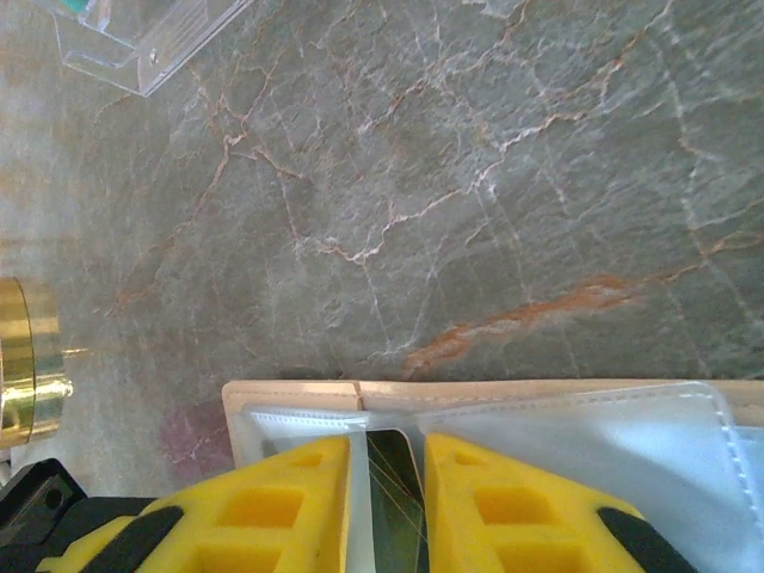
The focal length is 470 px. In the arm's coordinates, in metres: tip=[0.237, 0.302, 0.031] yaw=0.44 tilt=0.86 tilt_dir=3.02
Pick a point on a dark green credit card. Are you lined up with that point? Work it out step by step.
Dark green credit card: pixel (396, 491)
Spot straight below the gripper: (425, 442)
Error right in the image ≈ -0.007 m
Error up in the image ≈ -0.012 m
Image right, in the arm's axes = (cos(yaw), sin(yaw)) = (cos(0.44), sin(0.44)) = (0.905, 0.426)
Image up, in the arm's axes = (-sin(yaw), cos(yaw)) = (-0.426, 0.905)
Move = error right × image right + error up × image up = -0.007 × (0.905, 0.426) + (-0.012) × (-0.426, 0.905) = (-0.001, -0.014) m
New position = tip + move = (0.237, 0.302) + (-0.001, -0.014) = (0.236, 0.288) m
Length of the move = √((-0.001)² + (-0.014)²) = 0.014 m
Lined up (within 0.02 m)? 0.014 < 0.02, so yes
